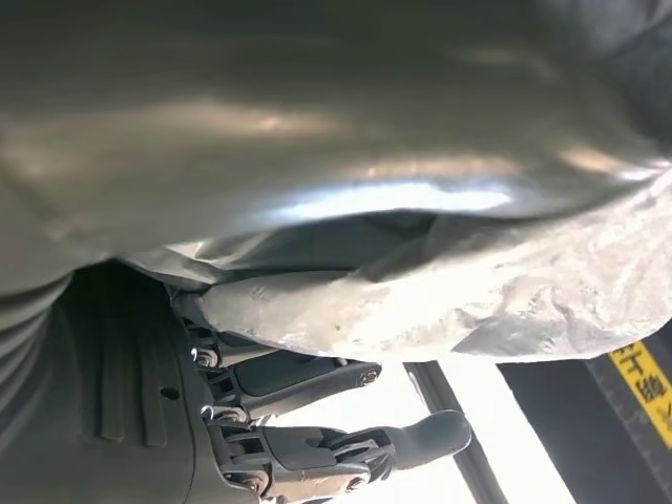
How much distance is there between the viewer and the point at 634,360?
0.882ft

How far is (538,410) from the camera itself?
0.29 m

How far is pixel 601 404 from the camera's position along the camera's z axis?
0.27 m

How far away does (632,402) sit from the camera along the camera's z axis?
0.27 metres

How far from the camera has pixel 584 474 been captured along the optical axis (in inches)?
10.63

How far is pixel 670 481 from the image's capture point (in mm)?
248
